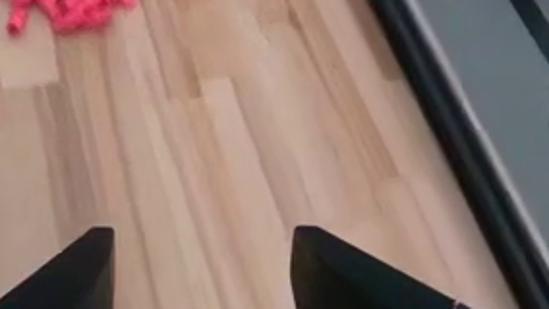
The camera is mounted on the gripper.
Say the depth of the spot at [217, 159].
A: 8 in B: 17 in
B
distance camera the spot at [122, 138]
A: 65 in B: 8 in C: 33 in D: 16 in
D
how far is the spot at [29, 24] from the spot at [401, 134] in real life
A: 30 in B: 11 in C: 18 in
B
Guess how far the spot at [138, 279] is from the lens.
A: 31 in B: 3 in C: 7 in D: 15 in
D
What's the range from the camera to the spot at [29, 24]?
A: 17 in B: 33 in C: 65 in
A
Estimate the real-world distance between the spot at [173, 6] and the spot at [217, 159].
A: 5 in B: 9 in
A
does the spot at [173, 6] exceed 10 in in distance from the camera
A: No B: Yes
B
Depth of the spot at [389, 31] from the viewer?
A: 38 in B: 20 in
B
